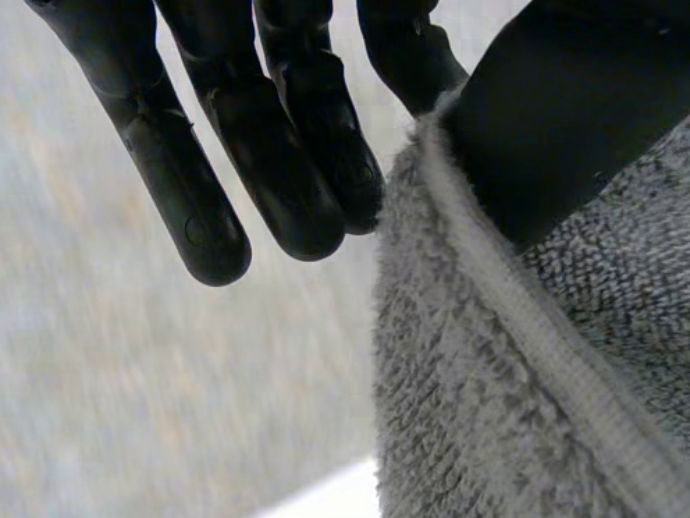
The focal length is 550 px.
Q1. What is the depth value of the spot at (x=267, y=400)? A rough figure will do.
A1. Approximately 66 centimetres

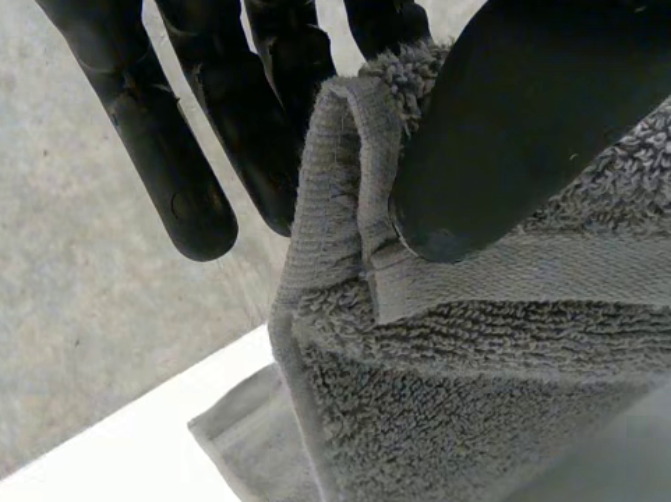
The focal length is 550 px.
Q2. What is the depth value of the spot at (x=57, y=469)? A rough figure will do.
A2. Approximately 61 centimetres

